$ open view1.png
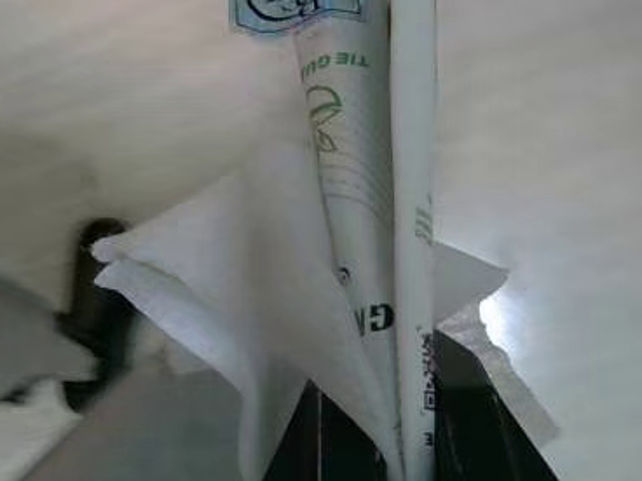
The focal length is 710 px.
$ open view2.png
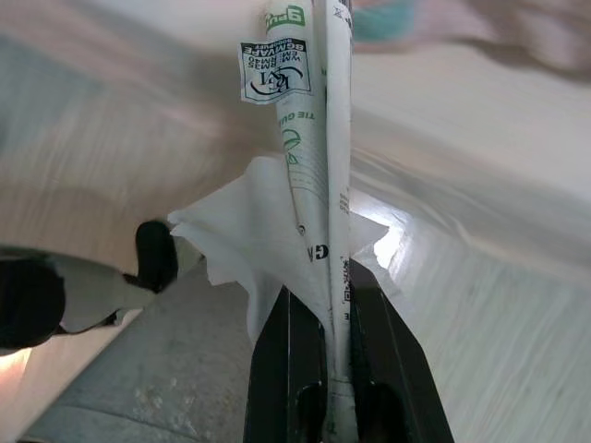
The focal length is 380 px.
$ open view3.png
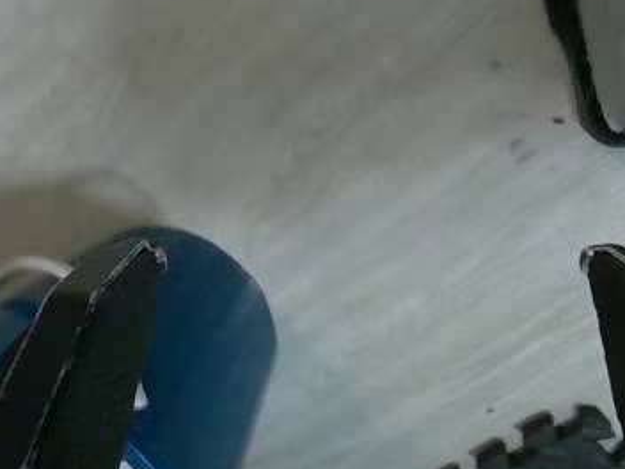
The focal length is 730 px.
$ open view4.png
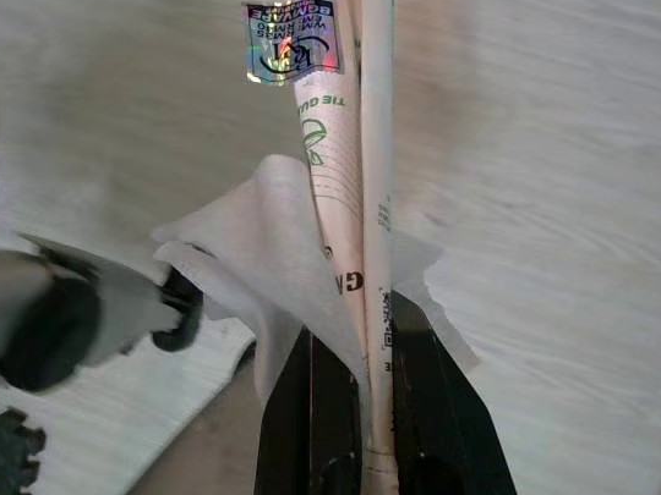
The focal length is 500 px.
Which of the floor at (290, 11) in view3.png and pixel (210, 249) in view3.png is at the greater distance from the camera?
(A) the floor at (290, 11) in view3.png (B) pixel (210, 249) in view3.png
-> B
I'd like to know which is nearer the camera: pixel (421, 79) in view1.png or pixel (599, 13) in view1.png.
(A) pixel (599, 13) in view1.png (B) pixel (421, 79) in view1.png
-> B
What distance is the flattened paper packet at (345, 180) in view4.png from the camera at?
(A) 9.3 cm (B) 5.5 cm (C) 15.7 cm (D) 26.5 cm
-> A
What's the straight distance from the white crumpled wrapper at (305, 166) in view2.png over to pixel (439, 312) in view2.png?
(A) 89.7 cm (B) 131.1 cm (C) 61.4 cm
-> C
